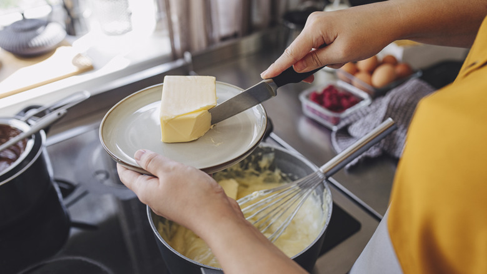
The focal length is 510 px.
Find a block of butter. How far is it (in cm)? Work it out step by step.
Location: (186, 107)
Edges: (173, 142), (198, 76)
Size in the image = √((198 - 173)² + (142 - 76)²) = 71 px
Actual size ≈ 8.3 cm
Distance = focal length × actual size / size in the image = 510 × 8.3 / 71 = 59.6 cm
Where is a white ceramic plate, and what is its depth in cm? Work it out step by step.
Location: (198, 152)
Edges: (100, 129), (263, 136)
Size in the image = √((263 - 100)² + (136 - 129)²) = 163 px
Actual size ≈ 19.4 cm
Distance = focal length × actual size / size in the image = 510 × 19.4 / 163 = 60.7 cm
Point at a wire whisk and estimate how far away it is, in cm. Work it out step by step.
Location: (298, 191)
Edges: (250, 222), (394, 123)
Size in the image = √((394 - 250)² + (222 - 123)²) = 175 px
Actual size ≈ 23.6 cm
Distance = focal length × actual size / size in the image = 510 × 23.6 / 175 = 68.8 cm
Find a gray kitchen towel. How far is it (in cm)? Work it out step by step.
Location: (376, 116)
Edges: (336, 151), (429, 84)
Size in the image = √((429 - 336)² + (151 - 84)²) = 115 px
Actual size ≈ 20.1 cm
Distance = focal length × actual size / size in the image = 510 × 20.1 / 115 = 89.1 cm
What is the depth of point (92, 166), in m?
0.872
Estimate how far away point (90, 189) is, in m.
0.829
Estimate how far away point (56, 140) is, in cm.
93.8
